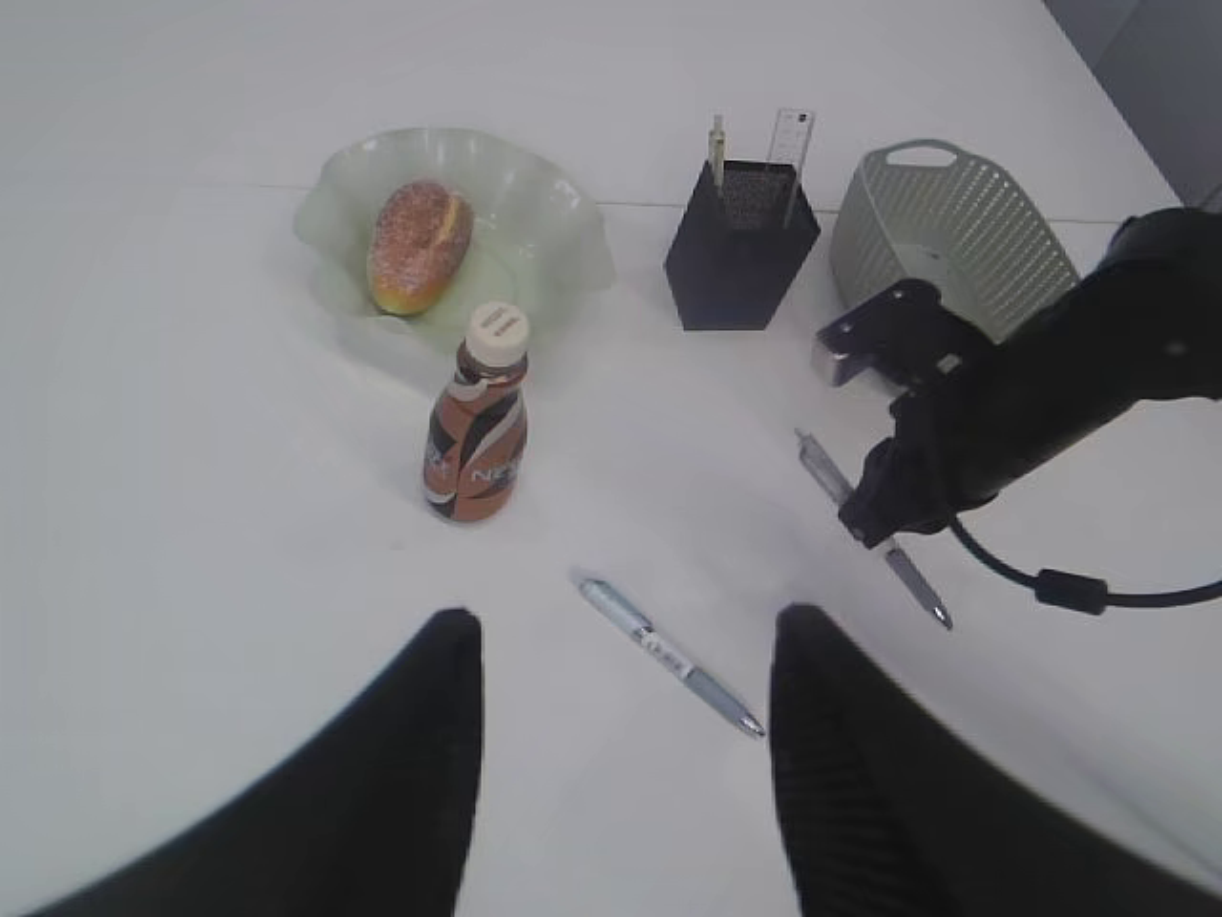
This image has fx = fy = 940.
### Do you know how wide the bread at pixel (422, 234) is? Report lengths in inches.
approximately 2.3 in

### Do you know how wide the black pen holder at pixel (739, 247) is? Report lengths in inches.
approximately 3.8 in

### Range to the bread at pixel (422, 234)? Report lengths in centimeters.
approximately 64.2 cm

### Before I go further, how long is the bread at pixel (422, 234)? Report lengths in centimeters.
approximately 9.5 cm

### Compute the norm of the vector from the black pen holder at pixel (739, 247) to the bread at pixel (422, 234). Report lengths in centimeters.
approximately 21.9 cm

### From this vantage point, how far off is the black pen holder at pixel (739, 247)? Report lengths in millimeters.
approximately 656 mm

